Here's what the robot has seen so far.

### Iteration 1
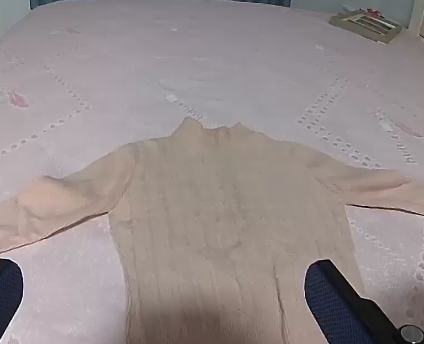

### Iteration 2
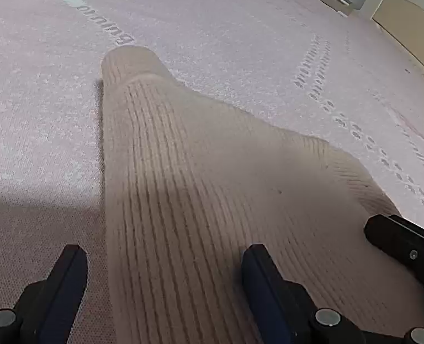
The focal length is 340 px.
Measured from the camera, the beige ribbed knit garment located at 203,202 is 0.15 m away.
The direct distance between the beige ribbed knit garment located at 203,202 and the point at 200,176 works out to 0.02 m.
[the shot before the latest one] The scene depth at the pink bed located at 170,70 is 0.90 m.
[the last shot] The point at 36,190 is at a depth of 0.18 m.
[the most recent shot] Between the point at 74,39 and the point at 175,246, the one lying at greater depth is the point at 74,39.
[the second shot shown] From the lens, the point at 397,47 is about 1.42 m away.
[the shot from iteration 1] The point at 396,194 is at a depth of 0.60 m.
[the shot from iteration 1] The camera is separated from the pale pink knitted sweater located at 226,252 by 0.45 m.
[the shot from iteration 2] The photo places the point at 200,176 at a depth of 0.17 m.
